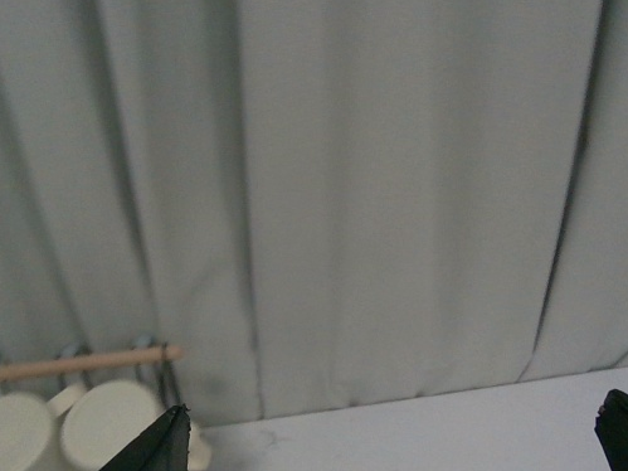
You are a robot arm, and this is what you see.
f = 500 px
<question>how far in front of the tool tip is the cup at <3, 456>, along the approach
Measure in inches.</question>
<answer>7.3 inches in the pointing direction.</answer>
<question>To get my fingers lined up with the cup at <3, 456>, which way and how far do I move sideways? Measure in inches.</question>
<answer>Just about 10.1 inches to the left.</answer>
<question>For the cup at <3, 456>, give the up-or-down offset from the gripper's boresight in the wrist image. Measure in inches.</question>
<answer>The cup at <3, 456> is 8.7 inches down.</answer>
